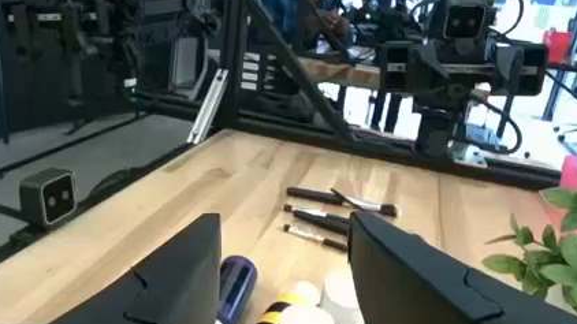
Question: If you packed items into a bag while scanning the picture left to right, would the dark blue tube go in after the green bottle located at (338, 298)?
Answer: no

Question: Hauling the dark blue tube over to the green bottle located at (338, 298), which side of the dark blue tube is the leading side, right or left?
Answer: right

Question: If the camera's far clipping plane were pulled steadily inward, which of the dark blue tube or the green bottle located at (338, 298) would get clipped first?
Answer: the dark blue tube

